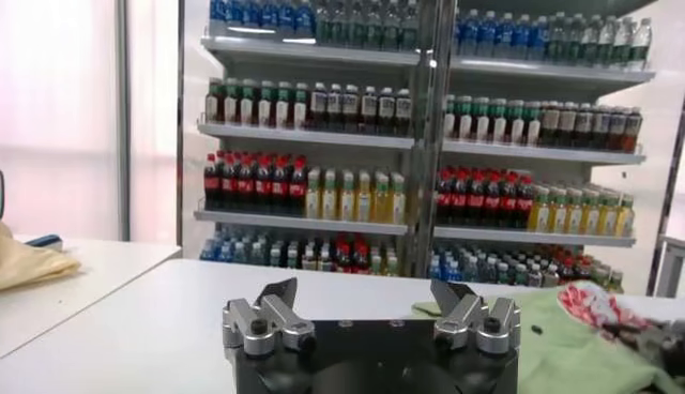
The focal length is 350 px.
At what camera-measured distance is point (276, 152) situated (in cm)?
175.5

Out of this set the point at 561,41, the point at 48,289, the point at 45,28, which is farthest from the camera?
the point at 45,28

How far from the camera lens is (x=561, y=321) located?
1.622 ft

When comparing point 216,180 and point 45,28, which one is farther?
point 45,28

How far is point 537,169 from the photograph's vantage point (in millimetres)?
1810

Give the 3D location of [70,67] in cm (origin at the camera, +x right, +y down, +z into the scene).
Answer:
(-158.1, -77.9, 202.6)

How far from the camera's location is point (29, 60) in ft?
6.599

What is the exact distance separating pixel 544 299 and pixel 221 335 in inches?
19.70

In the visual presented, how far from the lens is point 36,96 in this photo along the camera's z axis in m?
2.041

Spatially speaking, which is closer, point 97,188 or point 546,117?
point 546,117

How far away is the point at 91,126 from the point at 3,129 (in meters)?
0.499

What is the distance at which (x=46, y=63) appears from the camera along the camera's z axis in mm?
2018

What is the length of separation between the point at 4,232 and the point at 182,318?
0.340 metres

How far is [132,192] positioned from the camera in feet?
7.223

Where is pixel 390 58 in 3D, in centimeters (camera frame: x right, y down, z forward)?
(19.7, -59.7, 145.8)

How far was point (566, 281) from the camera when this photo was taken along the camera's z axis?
151.1 cm

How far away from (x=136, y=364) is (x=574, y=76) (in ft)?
5.796

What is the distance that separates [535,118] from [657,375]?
1333mm

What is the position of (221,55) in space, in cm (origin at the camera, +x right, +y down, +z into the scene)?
(-54.1, -65.5, 156.1)

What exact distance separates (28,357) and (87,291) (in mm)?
164

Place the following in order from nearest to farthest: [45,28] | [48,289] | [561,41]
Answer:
[48,289] < [561,41] < [45,28]

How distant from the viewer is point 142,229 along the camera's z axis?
2.236m

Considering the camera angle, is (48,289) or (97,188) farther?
(97,188)
